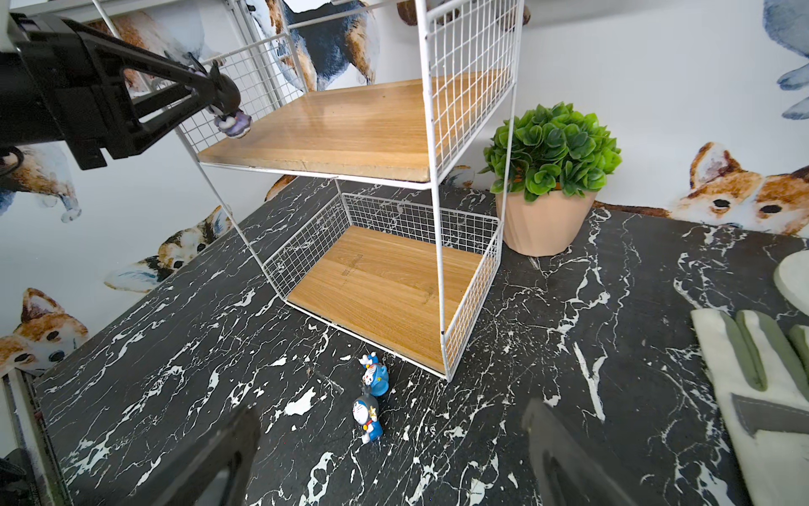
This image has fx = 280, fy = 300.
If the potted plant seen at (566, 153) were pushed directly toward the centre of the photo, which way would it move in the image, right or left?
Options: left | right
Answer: left
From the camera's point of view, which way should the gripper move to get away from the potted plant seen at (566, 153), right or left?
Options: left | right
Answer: left
